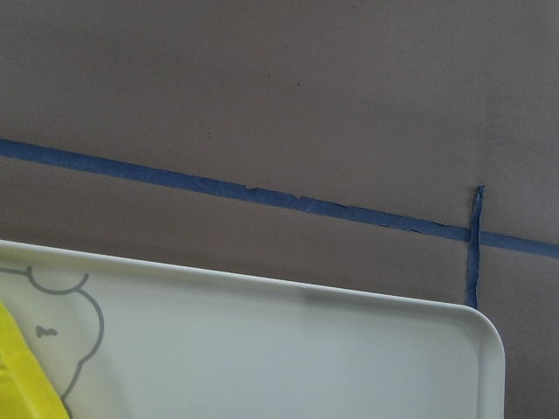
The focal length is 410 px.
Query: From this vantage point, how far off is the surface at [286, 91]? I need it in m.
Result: Around 0.273 metres.
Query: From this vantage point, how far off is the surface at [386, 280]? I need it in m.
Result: Around 0.269 metres.
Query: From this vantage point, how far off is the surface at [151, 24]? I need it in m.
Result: Around 0.259 metres.
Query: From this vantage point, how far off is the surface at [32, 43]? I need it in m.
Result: Around 0.240 metres.
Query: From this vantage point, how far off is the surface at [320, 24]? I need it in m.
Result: Around 0.287 metres.
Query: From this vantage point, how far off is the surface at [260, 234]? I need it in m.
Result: Around 0.254 metres.
